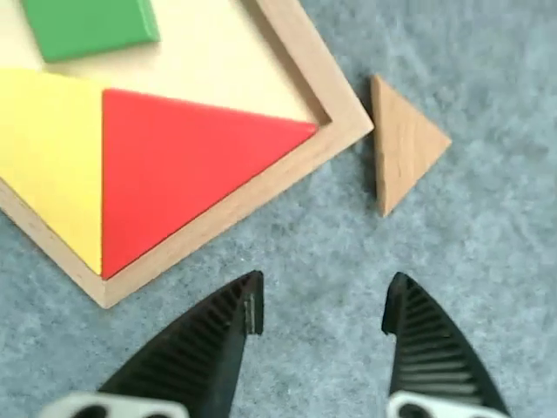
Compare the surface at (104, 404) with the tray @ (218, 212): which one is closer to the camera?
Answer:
the surface at (104, 404)
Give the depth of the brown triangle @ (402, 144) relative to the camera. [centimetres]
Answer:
13.0 cm
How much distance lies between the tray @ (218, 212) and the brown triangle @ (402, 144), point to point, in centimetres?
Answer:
6.7 cm
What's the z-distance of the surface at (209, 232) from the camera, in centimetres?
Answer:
14.0 cm
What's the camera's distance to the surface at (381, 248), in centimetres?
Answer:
15.3 cm
